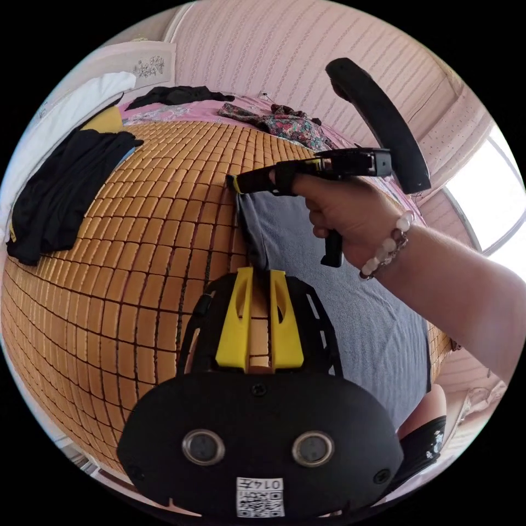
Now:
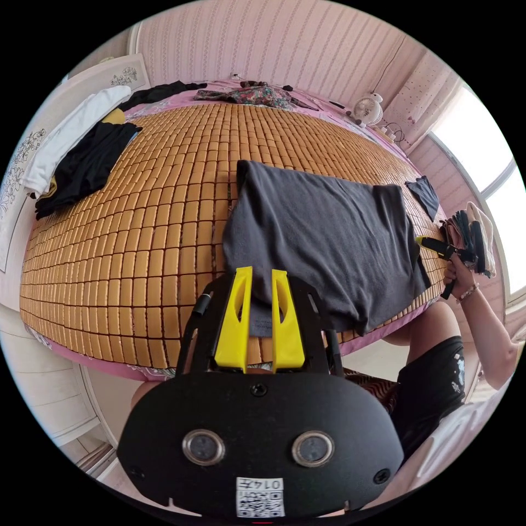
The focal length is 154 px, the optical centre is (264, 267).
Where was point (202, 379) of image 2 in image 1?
on the gripper
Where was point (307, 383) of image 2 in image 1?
on the gripper
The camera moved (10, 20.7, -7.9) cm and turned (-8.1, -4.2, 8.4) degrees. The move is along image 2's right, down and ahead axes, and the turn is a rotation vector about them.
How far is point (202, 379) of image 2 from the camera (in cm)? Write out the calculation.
Same point in image 1: it moves with the camera, so can't triangulate
Estimated depth: about 4.7 cm
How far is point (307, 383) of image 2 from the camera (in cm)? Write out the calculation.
Same point in image 1: it moves with the camera, so can't triangulate
Estimated depth: about 4.7 cm
